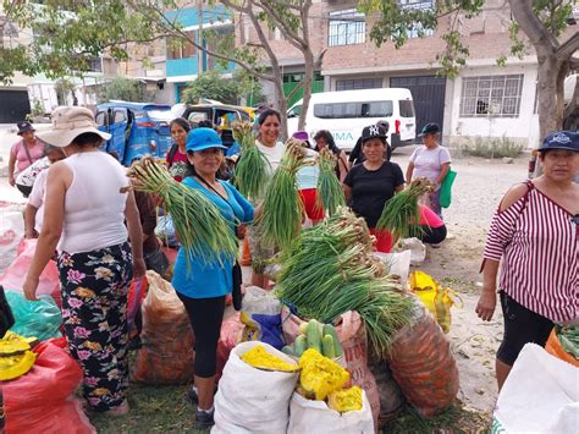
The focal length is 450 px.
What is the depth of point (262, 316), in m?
2.428
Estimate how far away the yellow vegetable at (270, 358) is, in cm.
193.1
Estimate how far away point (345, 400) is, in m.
1.782
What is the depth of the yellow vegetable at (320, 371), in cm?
183.9
